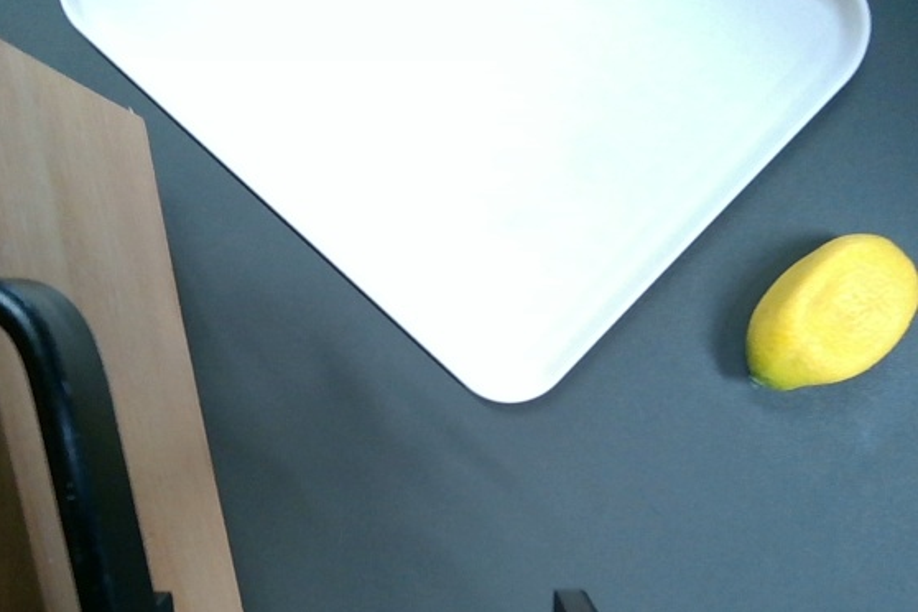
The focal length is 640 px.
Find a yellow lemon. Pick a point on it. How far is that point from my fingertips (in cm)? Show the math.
Where the fingertips would meet: at (359, 602), depth ≈ 15.5 cm
Yellow lemon: at (834, 311), depth ≈ 29.1 cm
Ahead = object depth - fingertip depth = 29.1 - 15.5 = 13.6 cm
Right of the fingertips ≈ 21.1 cm
Down from the fingertips ≈ -8.7 cm
Distance = sqrt(ahead^2 + right^2 + down^2) = sqrt(13.6^2 + 21.1^2 + (-8.7)^2) = 26.6 cm
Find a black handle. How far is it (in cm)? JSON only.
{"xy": [78, 482], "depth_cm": 10.7}
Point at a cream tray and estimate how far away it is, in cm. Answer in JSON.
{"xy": [523, 153], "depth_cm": 34.4}
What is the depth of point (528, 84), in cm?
33.9
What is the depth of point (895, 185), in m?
0.316
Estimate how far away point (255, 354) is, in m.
0.387
